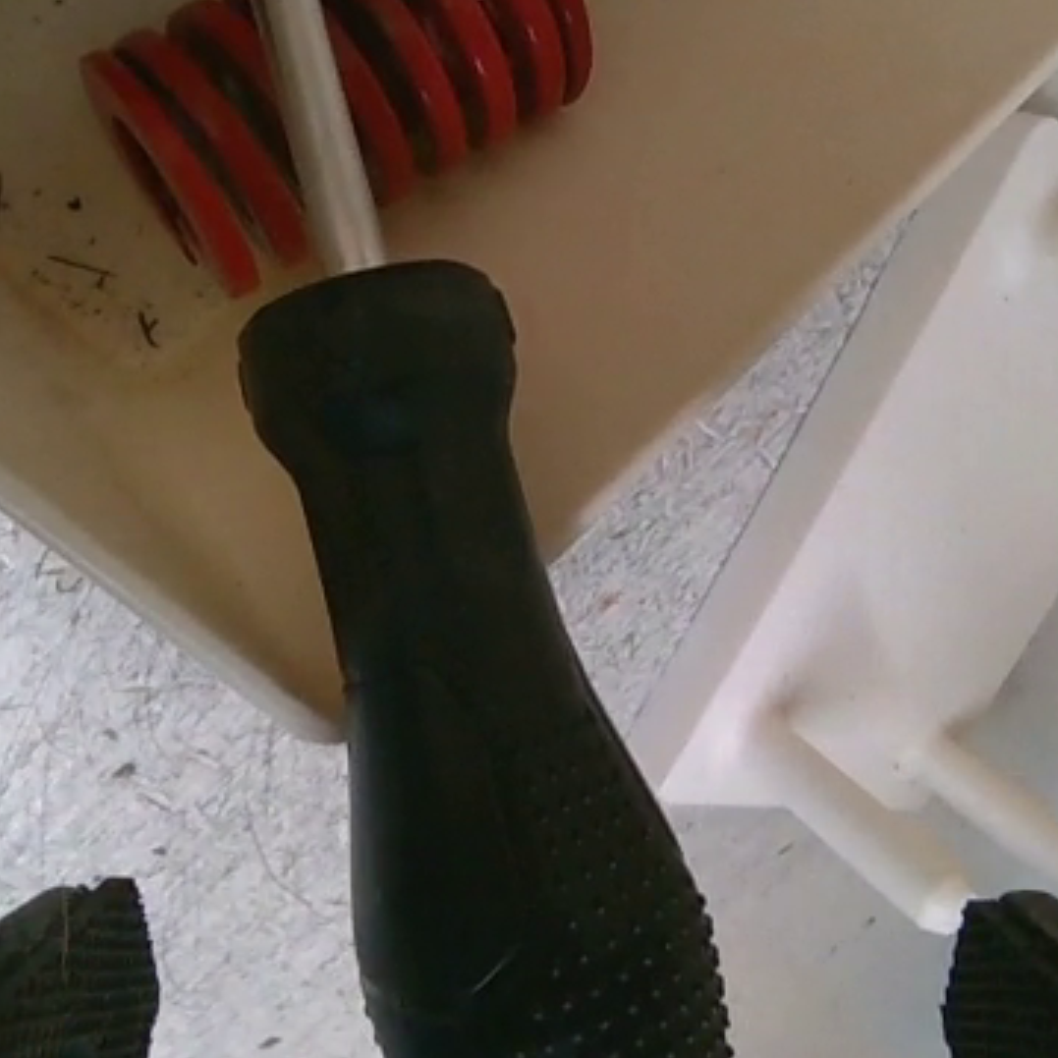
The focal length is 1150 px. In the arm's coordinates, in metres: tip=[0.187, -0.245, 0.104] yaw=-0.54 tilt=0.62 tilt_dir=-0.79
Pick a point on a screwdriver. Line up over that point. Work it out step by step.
Screwdriver: pixel (531, 929)
Spot straight below the gripper: (563, 957)
Error right in the picture ≈ -0.005 m
Error up in the picture ≈ 0.010 m
Picture right, in the arm's axes = (cos(yaw), sin(yaw)) = (cos(-0.54), sin(-0.54)) = (0.858, -0.514)
Picture up, in the arm's axes = (-sin(yaw), cos(yaw)) = (0.514, 0.858)
Move = error right × picture right + error up × picture up = -0.005 × (0.858, -0.514) + 0.010 × (0.514, 0.858) = (0.001, 0.011) m
Target = tip + move = (0.187, -0.245) + (0.001, 0.011) = (0.188, -0.234) m
Length of the move = √(0.001² + 0.011²) = 0.011 m
Lined up to begin with (within 0.02 m)? 0.011 < 0.02, so yes
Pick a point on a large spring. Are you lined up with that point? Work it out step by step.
Large spring: pixel (455, 7)
Spot straight below the gripper: (563, 957)
Error right in the picture ≈ 0.033 m (as if seen from straight overhead; perspective puts the point's pixel left of the landing spot)
Error up in the picture ≈ 0.061 m
Picture right, in the arm's axes = (cos(yaw), sin(yaw)) = (cos(-0.54), sin(-0.54)) = (0.858, -0.514)
Picture up, in the arm's axes = (-sin(yaw), cos(yaw)) = (0.514, 0.858)
Move = error right × picture right + error up × picture up = 0.033 × (0.858, -0.514) + 0.061 × (0.514, 0.858) = (0.060, 0.035) m
Target = tip + move = (0.187, -0.245) + (0.060, 0.035) = (0.247, -0.210) m
Length of the move = √(0.060² + 0.035²) = 0.069 m
Lined up (within 0.02 m)? 0.069 ≥ 0.02, so no
